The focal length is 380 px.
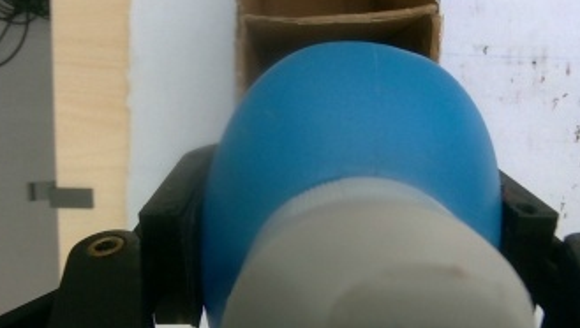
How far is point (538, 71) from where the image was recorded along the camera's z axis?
1.126ft

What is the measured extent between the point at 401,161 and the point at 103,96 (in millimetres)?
358

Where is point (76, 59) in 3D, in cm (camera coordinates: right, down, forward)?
(-20.2, -9.9, 35.4)

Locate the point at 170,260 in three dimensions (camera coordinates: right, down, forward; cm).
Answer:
(-2.3, 1.8, 7.4)

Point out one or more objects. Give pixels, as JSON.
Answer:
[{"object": "white cap", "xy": [376, 283]}]

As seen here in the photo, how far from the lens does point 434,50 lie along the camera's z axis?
0.608 ft

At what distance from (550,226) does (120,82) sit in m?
0.36

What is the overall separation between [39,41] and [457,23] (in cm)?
95.7

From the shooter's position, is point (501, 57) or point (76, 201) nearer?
point (501, 57)

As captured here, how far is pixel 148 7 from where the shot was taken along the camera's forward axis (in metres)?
0.34

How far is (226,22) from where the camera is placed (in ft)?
1.12

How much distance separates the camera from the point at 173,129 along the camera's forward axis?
1.163 ft

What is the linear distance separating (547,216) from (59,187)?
1.343ft

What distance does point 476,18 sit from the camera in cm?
33.7

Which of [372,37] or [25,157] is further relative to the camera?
[25,157]

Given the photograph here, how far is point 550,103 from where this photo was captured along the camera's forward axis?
0.35 meters

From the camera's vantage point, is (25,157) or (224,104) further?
(25,157)

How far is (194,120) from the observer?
35.3 cm
